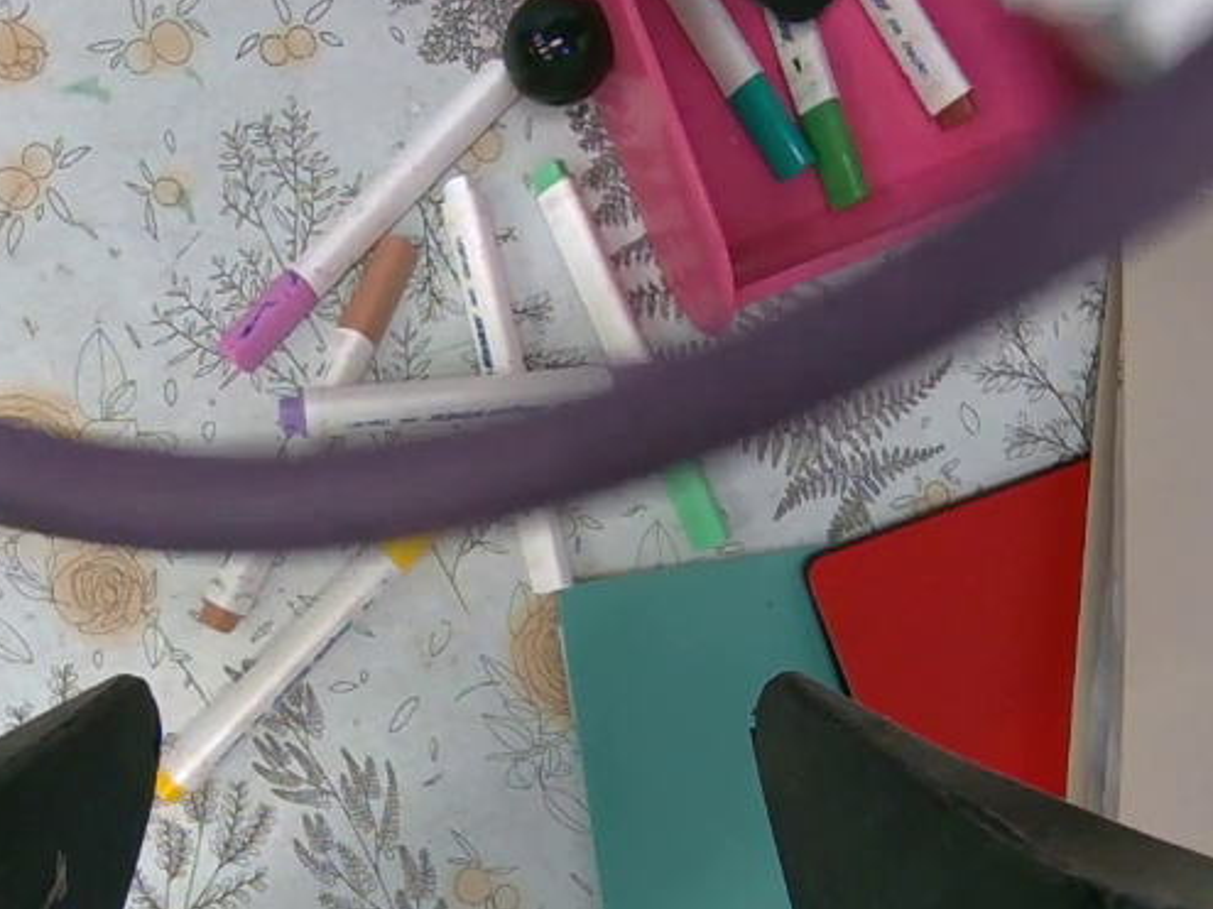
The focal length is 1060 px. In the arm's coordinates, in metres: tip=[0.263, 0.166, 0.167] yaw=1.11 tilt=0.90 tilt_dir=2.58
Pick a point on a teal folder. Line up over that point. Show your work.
Teal folder: pixel (684, 826)
Where the gripper would land: (389, 639)
Offset right in the image: about 0.089 m
Offset up in the image: about -0.057 m
Image right, in the arm's axes = (cos(yaw), sin(yaw)) = (cos(1.11), sin(1.11)) = (0.445, 0.896)
Image up, in the arm's axes = (-sin(yaw), cos(yaw)) = (-0.896, 0.445)
Move = offset right * image right + offset up * image up = 0.089 * (0.445, 0.896) + (-0.057) * (-0.896, 0.445) = (0.091, 0.054) m
New position = tip + move = (0.263, 0.166) + (0.091, 0.054) = (0.354, 0.220) m
Length of the move = sqrt(0.091^2 + 0.054^2) = 0.106 m
Lined up before the move (within 0.02 m)? 0.106 >= 0.02, so no
